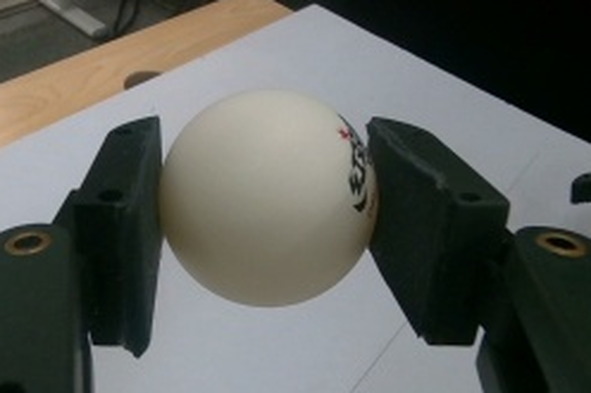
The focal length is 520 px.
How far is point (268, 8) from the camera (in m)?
0.656
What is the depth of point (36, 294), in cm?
6.6
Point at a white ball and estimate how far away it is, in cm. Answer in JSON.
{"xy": [268, 198], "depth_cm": 9.1}
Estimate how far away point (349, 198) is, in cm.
9.6
